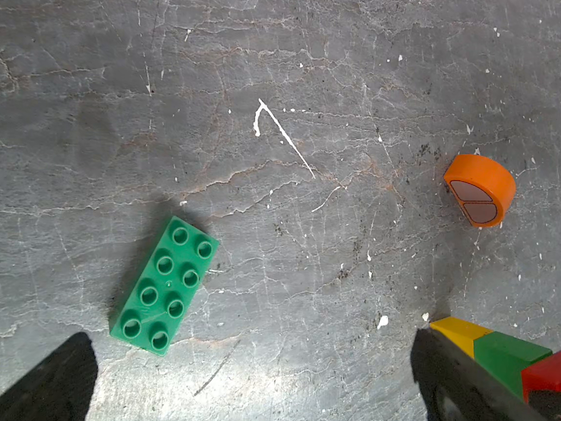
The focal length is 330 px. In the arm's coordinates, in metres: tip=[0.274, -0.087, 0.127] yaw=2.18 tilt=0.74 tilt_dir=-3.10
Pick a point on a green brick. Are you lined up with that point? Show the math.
Green brick: pixel (145, 324)
Spot straight below the gripper: (179, 290)
Error right in the picture ≈ -0.017 m
Error up in the picture ≈ -0.016 m
Picture right, in the arm's axes = (cos(yaw), sin(yaw)) = (cos(2.18), sin(2.18)) = (-0.572, 0.820)
Picture up, in the arm's axes = (-sin(yaw), cos(yaw)) = (-0.820, -0.572)
Move = error right * picture right + error up * picture up = -0.017 * (-0.572, 0.820) + (-0.016) * (-0.820, -0.572) = (0.023, -0.005) m
Goal = tip + move = (0.274, -0.087) + (0.023, -0.005) = (0.297, -0.092) m
Length of the move = sqrt(0.023^2 + (-0.005)^2) = 0.024 m
Lined up (within 0.02 m)? 0.024 >= 0.02, so no
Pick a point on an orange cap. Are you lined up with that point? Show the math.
Orange cap: pixel (481, 184)
Spot straight below the gripper: (179, 290)
Error right in the picture ≈ 0.264 m
Error up in the picture ≈ 0.064 m
Picture right, in the arm's axes = (cos(yaw), sin(yaw)) = (cos(2.18), sin(2.18)) = (-0.572, 0.820)
Picture up, in the arm's axes = (-sin(yaw), cos(yaw)) = (-0.820, -0.572)
Move = error right * picture right + error up * picture up = 0.264 * (-0.572, 0.820) + 0.064 * (-0.820, -0.572) = (-0.203, 0.180) m
Goal = tip + move = (0.274, -0.087) + (-0.203, 0.180) = (0.071, 0.093) m
Length of the move = sqrt((-0.203)^2 + 0.180^2) = 0.271 m
Lined up (within 0.02 m)? 0.271 >= 0.02, so no
